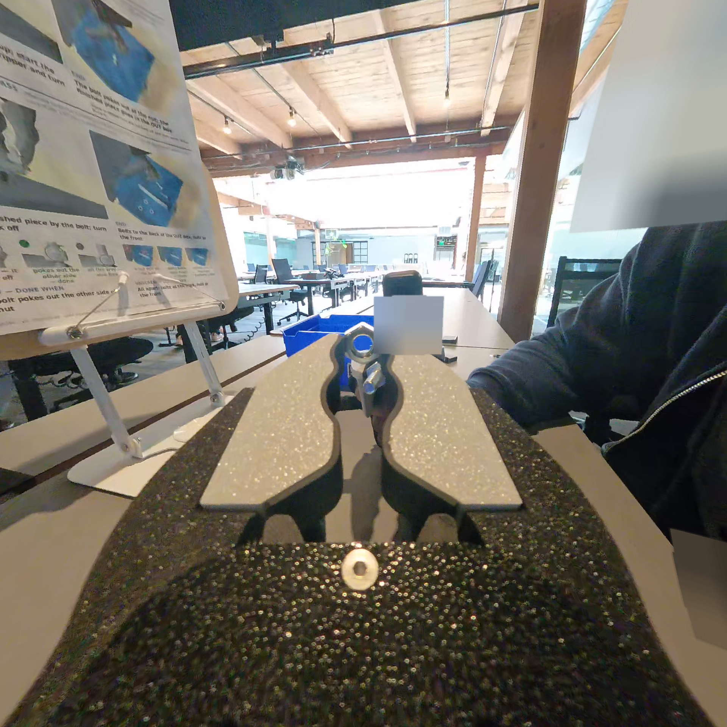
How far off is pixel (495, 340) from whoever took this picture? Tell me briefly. From the lens, pixel (495, 340) is about 91.1 centimetres away.
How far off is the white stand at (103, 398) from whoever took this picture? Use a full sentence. From the lens, the white stand at (103, 398) is about 32.2 centimetres away.
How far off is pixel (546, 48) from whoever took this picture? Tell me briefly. From the lens, pixel (546, 48) is about 145.0 centimetres away.
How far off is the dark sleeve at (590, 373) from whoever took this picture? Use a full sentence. From the lens, the dark sleeve at (590, 373) is about 40.3 centimetres away.
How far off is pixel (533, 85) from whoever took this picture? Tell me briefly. From the lens, pixel (533, 85) is about 150.6 centimetres away.
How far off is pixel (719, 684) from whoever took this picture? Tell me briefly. From the lens, pixel (719, 684) is about 16.4 centimetres away.
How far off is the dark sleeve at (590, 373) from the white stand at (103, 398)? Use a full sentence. The white stand at (103, 398) and the dark sleeve at (590, 373) sit about 58.0 centimetres from each other.
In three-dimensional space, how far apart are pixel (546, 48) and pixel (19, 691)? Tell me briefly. Pixel (546, 48) and pixel (19, 691) are 235.7 centimetres apart.
